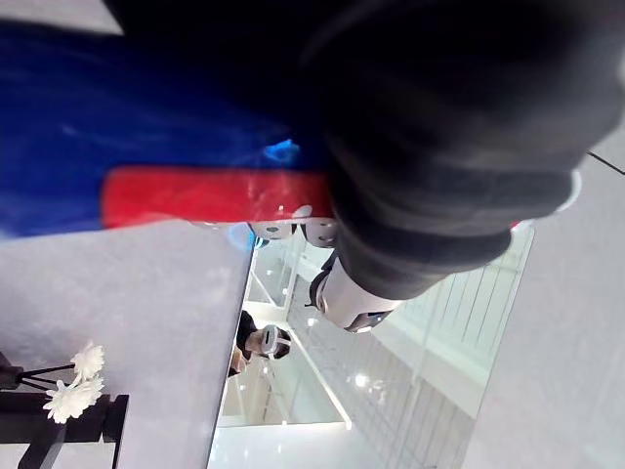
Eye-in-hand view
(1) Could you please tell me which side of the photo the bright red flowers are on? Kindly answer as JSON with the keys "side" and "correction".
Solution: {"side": "left", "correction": "The flowers are white, not bright red."}
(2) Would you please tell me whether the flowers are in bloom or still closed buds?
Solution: The flowers are open and in bloom.
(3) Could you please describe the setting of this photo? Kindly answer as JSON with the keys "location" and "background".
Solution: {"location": "indoors", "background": "plain light grey surface with a large reflective panel showing a brightly lit room"}
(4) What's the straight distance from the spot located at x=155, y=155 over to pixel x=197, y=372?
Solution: 42.3 cm
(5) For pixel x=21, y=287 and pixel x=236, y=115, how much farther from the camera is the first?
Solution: 25.7 cm
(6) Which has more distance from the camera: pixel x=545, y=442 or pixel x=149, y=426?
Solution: pixel x=545, y=442
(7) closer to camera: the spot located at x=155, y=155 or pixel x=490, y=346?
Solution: the spot located at x=155, y=155
